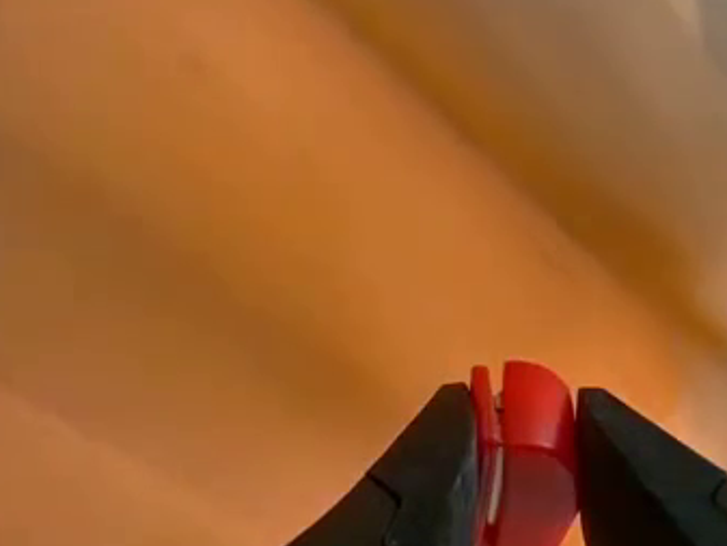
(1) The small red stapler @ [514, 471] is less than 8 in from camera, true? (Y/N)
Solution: Y
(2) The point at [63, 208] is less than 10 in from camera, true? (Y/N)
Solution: Y
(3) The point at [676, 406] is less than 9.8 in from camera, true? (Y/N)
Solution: Y
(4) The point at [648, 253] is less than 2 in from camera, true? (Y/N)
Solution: N
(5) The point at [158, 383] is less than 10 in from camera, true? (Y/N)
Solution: Y
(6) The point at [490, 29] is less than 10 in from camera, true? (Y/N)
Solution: Y
